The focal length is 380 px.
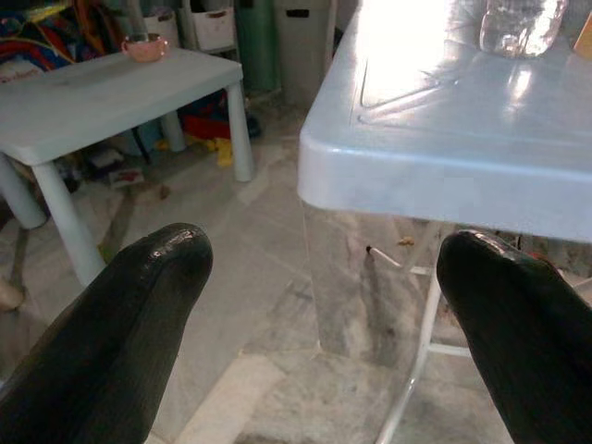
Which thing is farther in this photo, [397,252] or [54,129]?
[397,252]

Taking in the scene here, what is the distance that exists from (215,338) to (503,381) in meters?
0.94

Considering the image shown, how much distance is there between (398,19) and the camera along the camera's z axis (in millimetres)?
462

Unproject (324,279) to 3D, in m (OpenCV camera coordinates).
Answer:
(0.068, 0.168, 1.073)

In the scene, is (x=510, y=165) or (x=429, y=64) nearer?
(x=510, y=165)

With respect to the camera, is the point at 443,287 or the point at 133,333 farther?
the point at 443,287

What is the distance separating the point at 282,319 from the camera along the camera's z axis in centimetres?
97.9

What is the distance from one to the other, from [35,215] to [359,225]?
1.10 meters

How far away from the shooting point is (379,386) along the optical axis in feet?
2.78

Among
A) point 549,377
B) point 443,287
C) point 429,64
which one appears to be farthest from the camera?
point 429,64

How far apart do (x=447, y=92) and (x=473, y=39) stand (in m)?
0.17

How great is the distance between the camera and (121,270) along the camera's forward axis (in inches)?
2.79

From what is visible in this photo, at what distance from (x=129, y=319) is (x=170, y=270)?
0.052 feet

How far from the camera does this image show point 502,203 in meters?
0.21

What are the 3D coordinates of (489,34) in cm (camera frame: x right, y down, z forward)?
(18.0, -17.8, 35.3)

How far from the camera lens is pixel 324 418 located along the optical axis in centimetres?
80.1

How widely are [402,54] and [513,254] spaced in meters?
0.32

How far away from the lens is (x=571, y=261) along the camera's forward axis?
1092 mm

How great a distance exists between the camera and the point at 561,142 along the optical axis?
21.9 cm

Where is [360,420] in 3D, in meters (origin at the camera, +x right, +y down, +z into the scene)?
(0.128, 0.427, 0.796)

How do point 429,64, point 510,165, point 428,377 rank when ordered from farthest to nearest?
point 428,377 → point 429,64 → point 510,165

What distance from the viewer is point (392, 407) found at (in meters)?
0.76

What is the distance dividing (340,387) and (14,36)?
1433 millimetres
